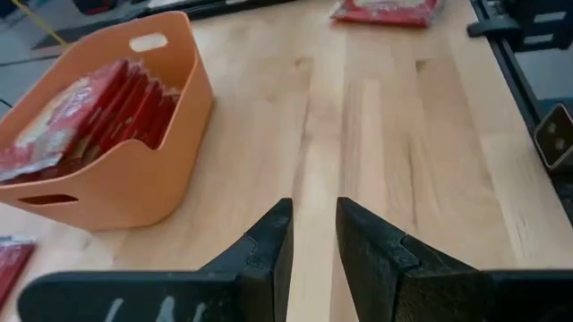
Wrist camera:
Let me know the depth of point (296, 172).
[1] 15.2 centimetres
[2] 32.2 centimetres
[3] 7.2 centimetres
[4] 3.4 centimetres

2

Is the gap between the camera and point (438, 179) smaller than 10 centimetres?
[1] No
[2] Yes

1

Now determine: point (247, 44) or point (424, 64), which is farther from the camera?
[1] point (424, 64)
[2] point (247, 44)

2

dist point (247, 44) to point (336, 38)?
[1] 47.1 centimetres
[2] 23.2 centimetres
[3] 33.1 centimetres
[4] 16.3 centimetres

4

